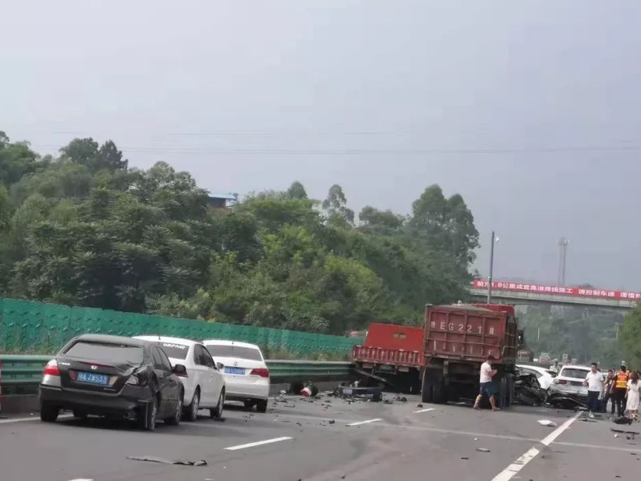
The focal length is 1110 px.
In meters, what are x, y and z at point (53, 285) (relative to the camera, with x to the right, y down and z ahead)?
(-14.28, 2.43, 59.92)

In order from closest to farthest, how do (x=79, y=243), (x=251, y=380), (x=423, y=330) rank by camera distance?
(x=251, y=380)
(x=423, y=330)
(x=79, y=243)

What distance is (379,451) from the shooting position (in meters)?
16.6

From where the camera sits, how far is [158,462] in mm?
12747

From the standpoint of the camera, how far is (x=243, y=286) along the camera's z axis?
213 ft

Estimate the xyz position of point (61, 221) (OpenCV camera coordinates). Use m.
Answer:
(-14.83, -1.09, 64.00)

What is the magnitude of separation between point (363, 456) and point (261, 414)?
27.3 ft

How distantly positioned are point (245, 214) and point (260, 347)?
36619mm

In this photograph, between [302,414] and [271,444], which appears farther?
[302,414]

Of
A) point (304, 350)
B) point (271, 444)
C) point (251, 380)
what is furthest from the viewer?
point (304, 350)

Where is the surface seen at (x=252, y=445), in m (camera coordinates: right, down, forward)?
(-0.97, 2.93, 15.95)

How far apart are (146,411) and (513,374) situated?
22769 mm

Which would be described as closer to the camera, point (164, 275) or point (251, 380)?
point (251, 380)

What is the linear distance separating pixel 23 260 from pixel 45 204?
9469 millimetres

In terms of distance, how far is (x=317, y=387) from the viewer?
114 feet

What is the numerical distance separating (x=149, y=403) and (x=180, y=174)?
5473 cm

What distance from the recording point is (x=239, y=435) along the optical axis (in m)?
17.5

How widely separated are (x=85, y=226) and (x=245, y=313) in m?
10.3

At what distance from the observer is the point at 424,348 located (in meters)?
33.9

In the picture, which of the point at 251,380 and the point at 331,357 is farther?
the point at 331,357

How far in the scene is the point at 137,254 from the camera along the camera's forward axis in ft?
197

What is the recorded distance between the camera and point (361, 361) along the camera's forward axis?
38946 mm

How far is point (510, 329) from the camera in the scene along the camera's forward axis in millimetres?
35306
